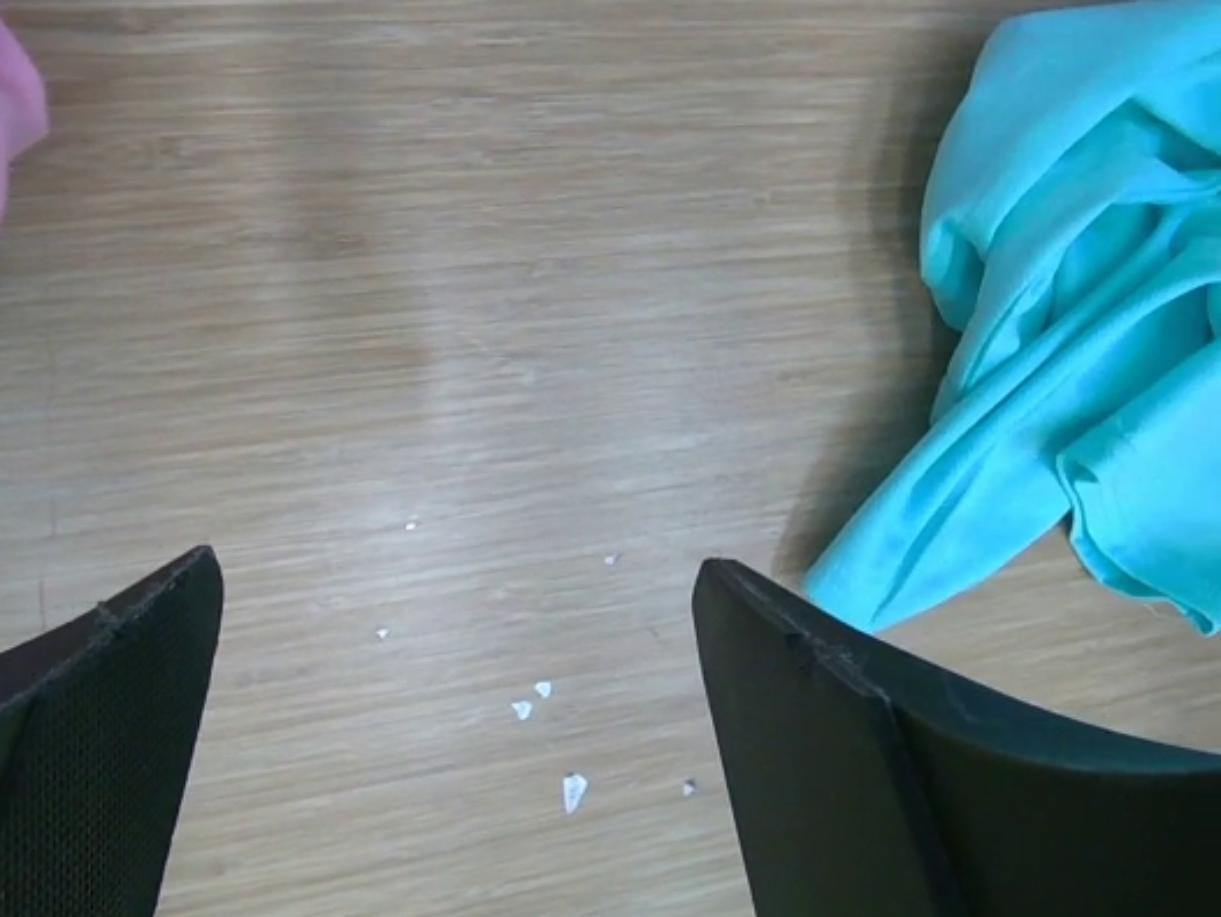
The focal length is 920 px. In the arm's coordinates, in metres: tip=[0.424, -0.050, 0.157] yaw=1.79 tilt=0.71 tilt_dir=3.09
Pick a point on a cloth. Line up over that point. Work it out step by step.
Cloth: pixel (1073, 217)
Where the gripper would land: (364, 431)
Error right in the image ≈ 0.203 m
Error up in the image ≈ 0.065 m
Image right, in the arm's axes = (cos(yaw), sin(yaw)) = (cos(1.79), sin(1.79)) = (-0.217, 0.976)
Image up, in the arm's axes = (-sin(yaw), cos(yaw)) = (-0.976, -0.217)
Move = error right × image right + error up × image up = 0.203 × (-0.217, 0.976) + 0.065 × (-0.976, -0.217) = (-0.107, 0.184) m
Target = tip + move = (0.424, -0.050) + (-0.107, 0.184) = (0.317, 0.134) m
Length of the move = √((-0.107)² + 0.184²) = 0.213 m
Lined up already (within 0.02 m)? 0.213 ≥ 0.02, so no
